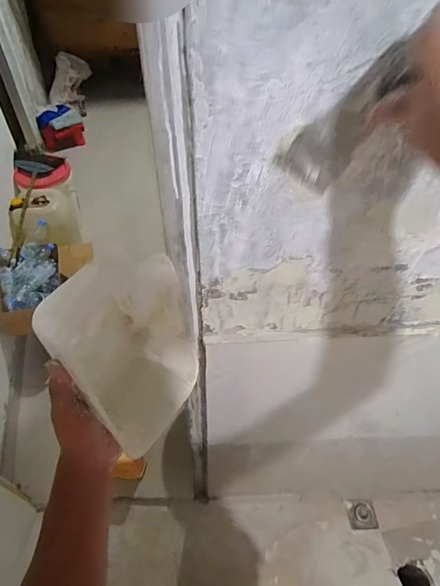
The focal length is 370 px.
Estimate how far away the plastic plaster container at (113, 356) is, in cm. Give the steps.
Opposite edges: (62, 283), (170, 426)
Actual span ≈ 17.0 cm
Span in pixels = sqrt((170 - 62)^2 + (426 - 283)^2) = 179 px
Depth = focal length * actual span / span in pixels = 370 * 17.0 / 179 = 35.1 cm
